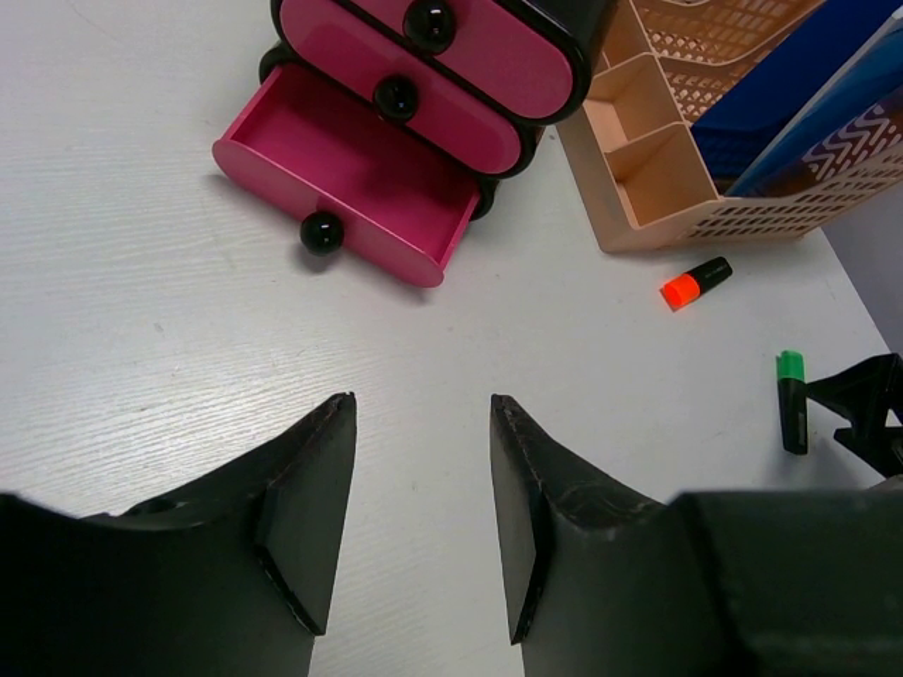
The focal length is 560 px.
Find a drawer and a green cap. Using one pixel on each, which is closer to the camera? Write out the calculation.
Drawer: pixel (412, 95), depth ~ 35.5 cm
Green cap: pixel (792, 367), depth ~ 55.7 cm
Compare the depths: 35.5 < 55.7
Answer: drawer
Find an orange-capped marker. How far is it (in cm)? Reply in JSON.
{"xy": [707, 275], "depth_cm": 54.9}
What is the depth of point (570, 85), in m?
0.321
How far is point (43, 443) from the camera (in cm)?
29.4
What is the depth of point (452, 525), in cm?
36.9
